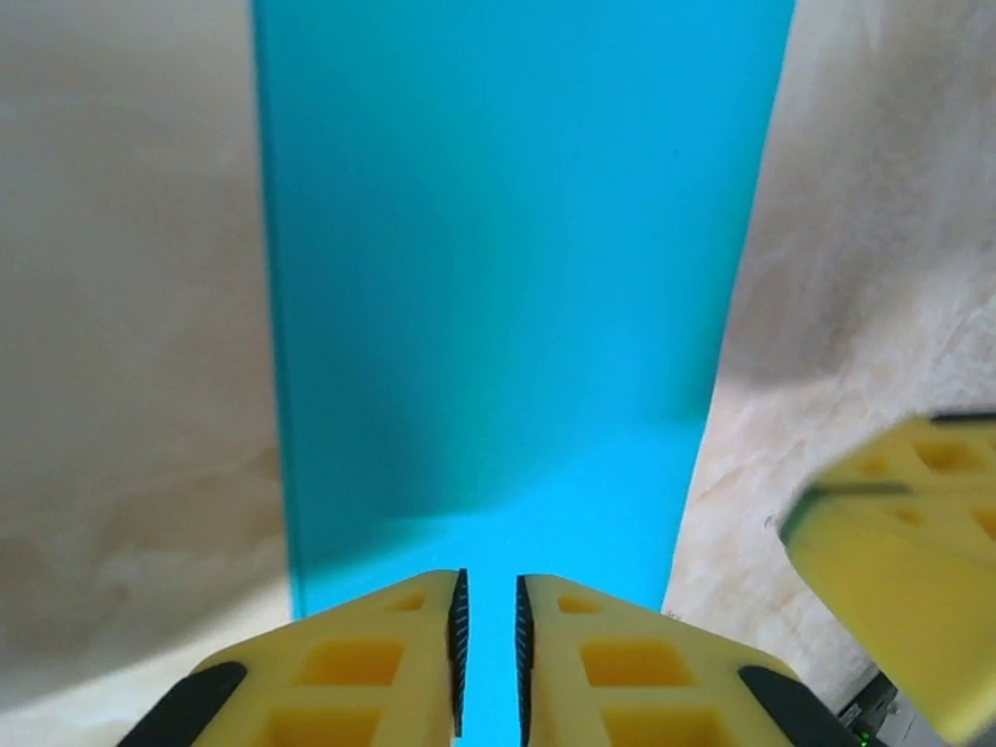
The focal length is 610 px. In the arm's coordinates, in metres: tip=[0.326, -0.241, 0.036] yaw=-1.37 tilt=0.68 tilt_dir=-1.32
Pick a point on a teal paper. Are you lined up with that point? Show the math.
Teal paper: at (509, 182)
Spot straight below the gripper: (418, 532)
Error right in the picture ~ 0.018 m
Error up in the picture ~ 0.059 m
Picture right, in the arm's axes = (cos(yaw), sin(yaw)) = (cos(-1.37), sin(-1.37)) = (0.199, -0.980)
Picture up, in the arm's axes = (-sin(yaw), cos(yaw)) = (0.980, 0.199)
Move = error right * picture right + error up * picture up = 0.018 * (0.199, -0.980) + 0.059 * (0.980, 0.199) = (0.061, -0.006) m
Goal = tip + move = (0.326, -0.241) + (0.061, -0.006) = (0.387, -0.247) m
Distance to move = sqrt(0.061**2 + (-0.006)**2) = 0.061 m
Lined up (within 0.02 m)? 0.061 >= 0.02, so no
